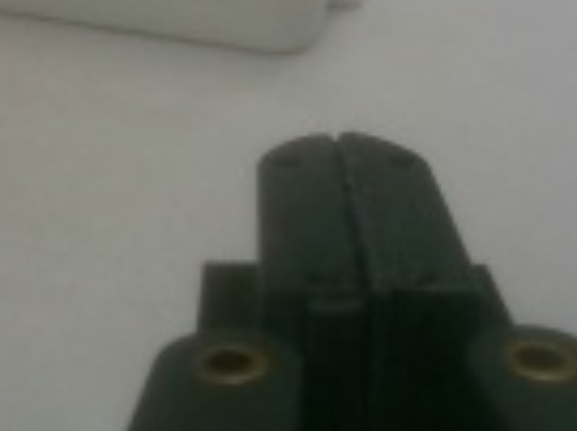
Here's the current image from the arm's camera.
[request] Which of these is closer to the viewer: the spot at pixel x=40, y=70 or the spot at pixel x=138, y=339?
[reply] The spot at pixel x=138, y=339.
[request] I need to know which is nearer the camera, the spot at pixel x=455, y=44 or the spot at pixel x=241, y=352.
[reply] The spot at pixel x=241, y=352.
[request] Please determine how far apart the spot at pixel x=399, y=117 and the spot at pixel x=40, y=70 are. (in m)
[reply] 0.098 m.
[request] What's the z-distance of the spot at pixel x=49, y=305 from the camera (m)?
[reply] 0.207 m.
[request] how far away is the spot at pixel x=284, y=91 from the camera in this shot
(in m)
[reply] 0.246 m.
